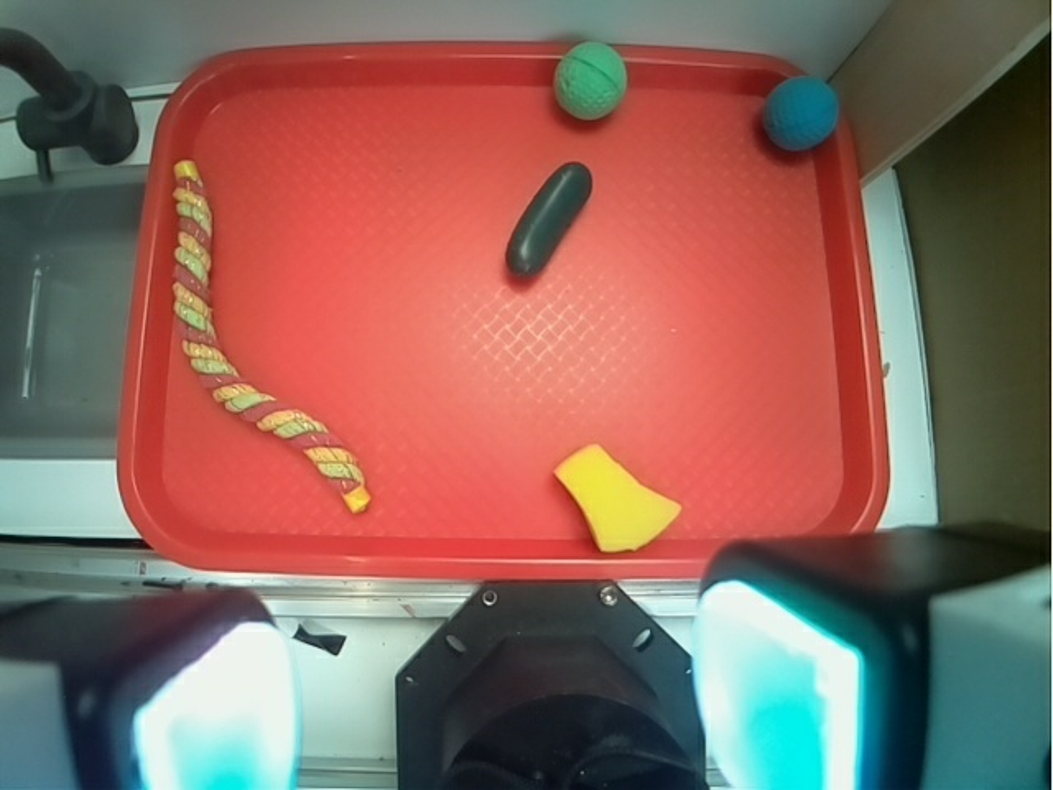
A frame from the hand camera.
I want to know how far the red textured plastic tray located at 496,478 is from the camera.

28.6cm

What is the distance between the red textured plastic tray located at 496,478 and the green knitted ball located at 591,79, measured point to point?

21.8cm

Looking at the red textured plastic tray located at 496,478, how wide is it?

40.0cm

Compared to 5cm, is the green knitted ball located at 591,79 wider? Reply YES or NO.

NO

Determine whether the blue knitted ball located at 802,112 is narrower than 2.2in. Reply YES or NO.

YES

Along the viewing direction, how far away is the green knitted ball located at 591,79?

28.2cm

